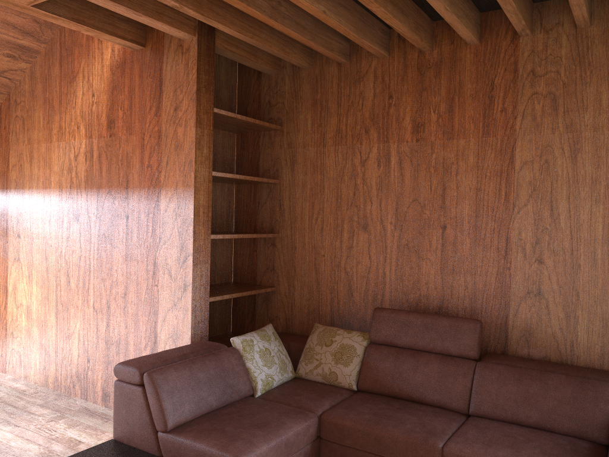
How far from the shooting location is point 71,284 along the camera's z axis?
12.0 feet

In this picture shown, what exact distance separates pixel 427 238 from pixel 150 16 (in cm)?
196

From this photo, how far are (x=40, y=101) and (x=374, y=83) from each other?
95.4 inches

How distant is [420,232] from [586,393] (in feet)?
4.00

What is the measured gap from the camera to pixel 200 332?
3.11 metres

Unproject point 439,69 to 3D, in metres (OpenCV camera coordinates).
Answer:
(0.75, -0.96, 3.12)

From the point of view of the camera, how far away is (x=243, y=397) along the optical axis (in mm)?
2796

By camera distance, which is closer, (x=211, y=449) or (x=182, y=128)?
(x=211, y=449)

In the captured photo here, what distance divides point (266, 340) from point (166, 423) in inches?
33.3

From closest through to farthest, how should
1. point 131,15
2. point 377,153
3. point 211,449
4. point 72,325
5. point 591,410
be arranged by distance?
1. point 211,449
2. point 591,410
3. point 131,15
4. point 377,153
5. point 72,325

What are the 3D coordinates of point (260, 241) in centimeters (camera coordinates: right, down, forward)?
(-38, 7, 383)

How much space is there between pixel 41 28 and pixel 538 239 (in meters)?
3.50

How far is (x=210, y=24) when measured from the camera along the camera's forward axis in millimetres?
2813

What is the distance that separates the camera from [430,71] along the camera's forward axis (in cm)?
315

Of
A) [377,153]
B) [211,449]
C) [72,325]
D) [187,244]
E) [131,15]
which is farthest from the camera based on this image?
[72,325]

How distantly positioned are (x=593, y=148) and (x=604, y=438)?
1393mm

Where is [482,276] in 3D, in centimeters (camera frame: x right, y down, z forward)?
(96, 26, 299)

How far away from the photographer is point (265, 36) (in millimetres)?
3133

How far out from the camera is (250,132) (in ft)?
12.7

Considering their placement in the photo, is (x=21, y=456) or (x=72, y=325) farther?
(x=72, y=325)

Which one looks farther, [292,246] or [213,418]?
[292,246]

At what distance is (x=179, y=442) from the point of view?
7.56ft

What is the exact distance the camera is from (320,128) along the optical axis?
356 cm
